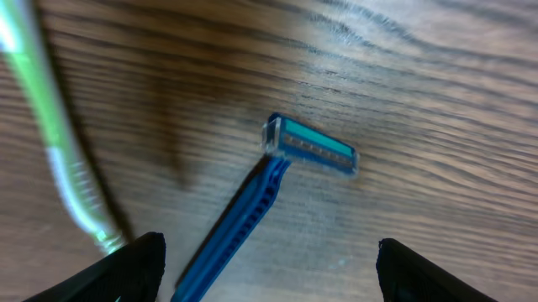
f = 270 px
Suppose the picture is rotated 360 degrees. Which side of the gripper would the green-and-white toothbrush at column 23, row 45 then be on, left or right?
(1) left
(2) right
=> 1
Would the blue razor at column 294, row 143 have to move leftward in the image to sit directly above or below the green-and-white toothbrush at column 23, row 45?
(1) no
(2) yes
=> 2
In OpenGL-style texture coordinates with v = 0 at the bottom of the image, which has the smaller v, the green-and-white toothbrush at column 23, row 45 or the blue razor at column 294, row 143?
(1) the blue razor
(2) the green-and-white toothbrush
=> 1
